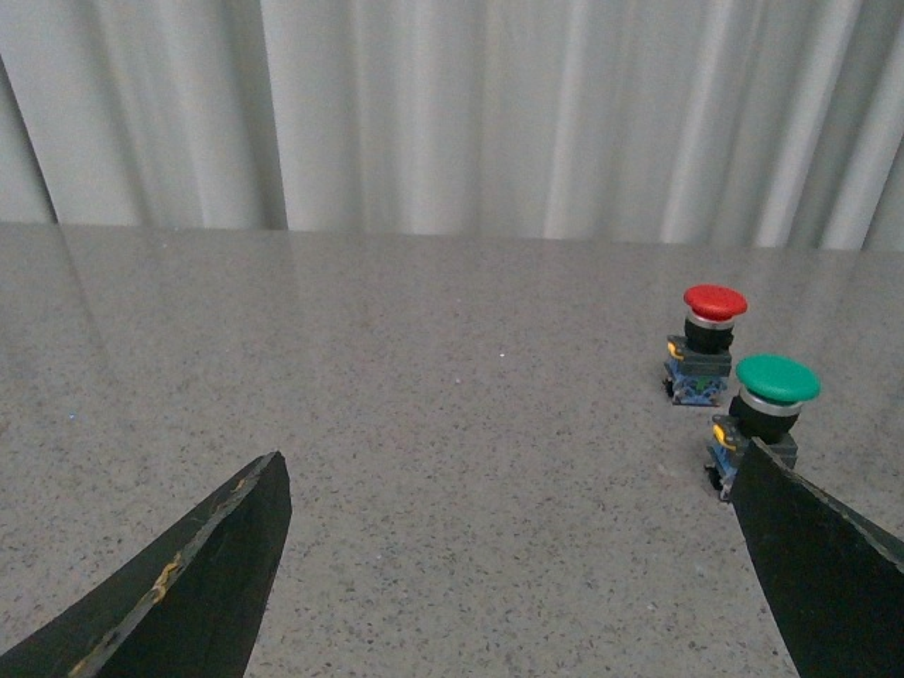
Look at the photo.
width of the red-capped button at [714, 302]: 4 centimetres
which farther the red-capped button at [714, 302] vs the green-capped button at [773, 377]: The red-capped button
the green-capped button at [773, 377] / the red-capped button at [714, 302] distance: 8 centimetres
